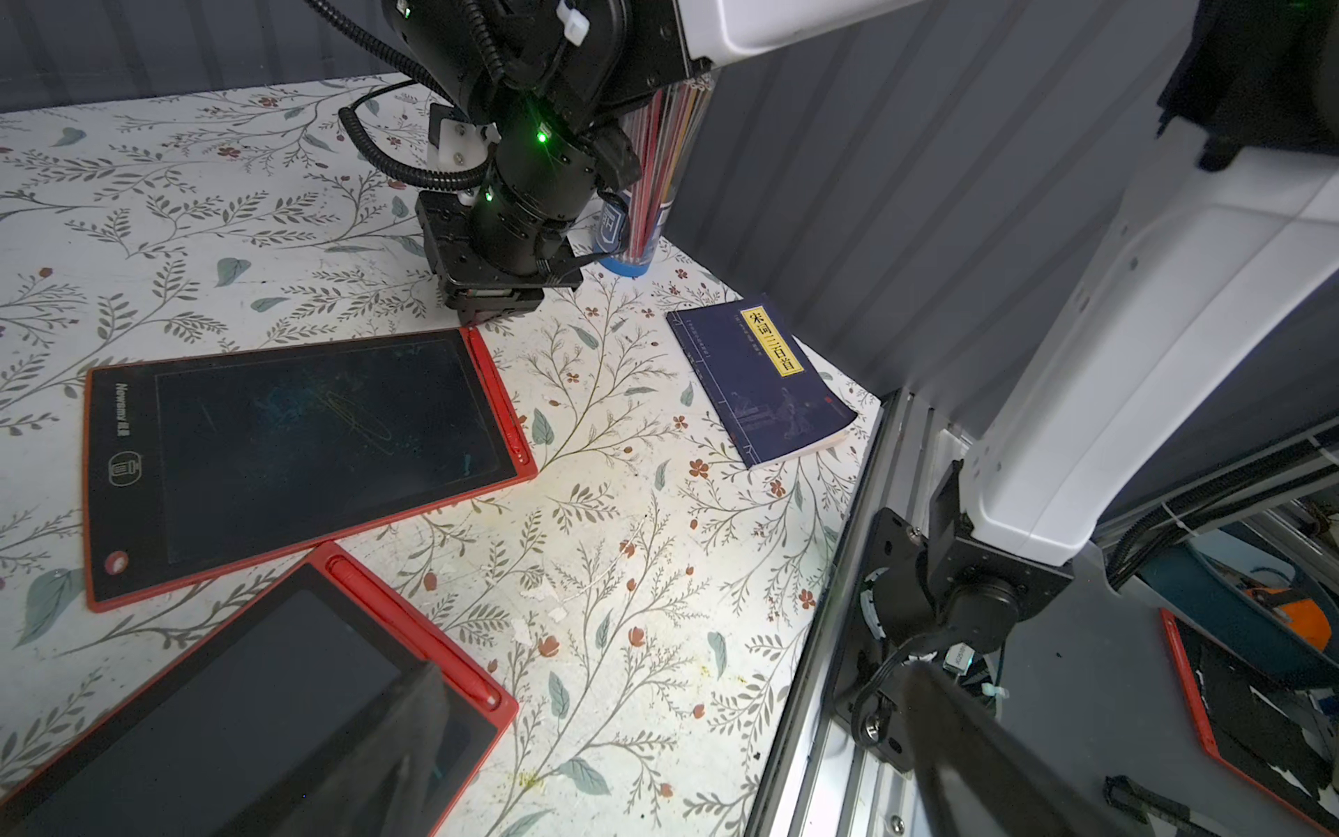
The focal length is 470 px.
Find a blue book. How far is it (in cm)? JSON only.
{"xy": [783, 416], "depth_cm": 46.2}
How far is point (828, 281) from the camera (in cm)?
58.3
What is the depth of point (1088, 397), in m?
0.209
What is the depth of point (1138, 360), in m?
0.193
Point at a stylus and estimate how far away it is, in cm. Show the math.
Location: (360, 585)
Endpoints: (330, 560), (496, 706)
Apparent span = √((496 - 330)² + (706 - 560)²) = 221 px
Real span ≈ 12.2 cm
Depth = focal length · real span / apparent span = 470 · 12.2 / 221 = 25.9 cm
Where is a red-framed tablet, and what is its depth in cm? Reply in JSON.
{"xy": [253, 455], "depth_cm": 28.3}
